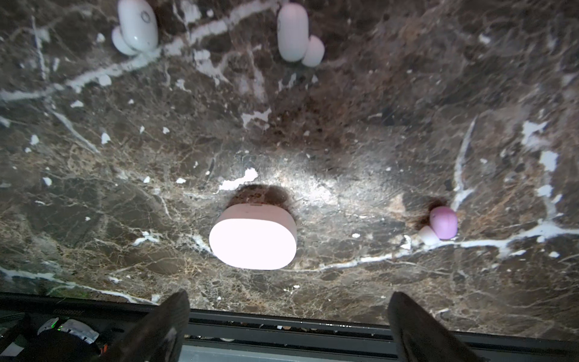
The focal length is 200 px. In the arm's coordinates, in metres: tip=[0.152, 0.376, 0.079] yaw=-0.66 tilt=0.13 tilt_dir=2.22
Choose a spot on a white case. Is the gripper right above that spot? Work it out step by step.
White case: at (253, 241)
Spot straight below the gripper: (292, 240)
Offset right in the image: about -0.025 m
Offset up in the image: about -0.002 m
Image right, in the arm's axes = (cos(yaw), sin(yaw)) = (cos(-0.66), sin(-0.66)) = (0.790, -0.613)
Image up, in the arm's axes = (-sin(yaw), cos(yaw)) = (0.613, 0.790)
Move = offset right * image right + offset up * image up = -0.025 * (0.790, -0.613) + (-0.002) * (0.613, 0.790) = (-0.021, 0.014) m
Target = tip + move = (0.152, 0.376) + (-0.021, 0.014) = (0.131, 0.390) m
Length of the move = sqrt((-0.021)^2 + 0.014^2) = 0.025 m
Lined up (within 0.02 m)? 0.025 >= 0.02, so no
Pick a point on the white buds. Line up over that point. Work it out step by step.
White buds: at (138, 26)
Spot straight below the gripper: (292, 240)
Offset right in the image: about -0.078 m
Offset up in the image: about 0.110 m
Image right, in the arm's axes = (cos(yaw), sin(yaw)) = (cos(-0.66), sin(-0.66)) = (0.790, -0.613)
Image up, in the arm's axes = (-sin(yaw), cos(yaw)) = (0.613, 0.790)
Move = offset right * image right + offset up * image up = -0.078 * (0.790, -0.613) + 0.110 * (0.613, 0.790) = (0.006, 0.135) m
Target = tip + move = (0.152, 0.376) + (0.006, 0.135) = (0.158, 0.511) m
Length of the move = sqrt(0.006^2 + 0.135^2) = 0.135 m
Lined up to begin with (within 0.02 m)? 0.135 >= 0.02, so no
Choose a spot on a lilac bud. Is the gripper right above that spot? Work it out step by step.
Lilac bud: at (442, 223)
Spot straight below the gripper: (292, 240)
Offset right in the image: about 0.096 m
Offset up in the image: about 0.011 m
Image right, in the arm's axes = (cos(yaw), sin(yaw)) = (cos(-0.66), sin(-0.66)) = (0.790, -0.613)
Image up, in the arm's axes = (-sin(yaw), cos(yaw)) = (0.613, 0.790)
Move = offset right * image right + offset up * image up = 0.096 * (0.790, -0.613) + 0.011 * (0.613, 0.790) = (0.083, -0.050) m
Target = tip + move = (0.152, 0.376) + (0.083, -0.050) = (0.235, 0.326) m
Length of the move = sqrt(0.083^2 + (-0.050)^2) = 0.097 m
Lined up (within 0.02 m)? 0.097 >= 0.02, so no
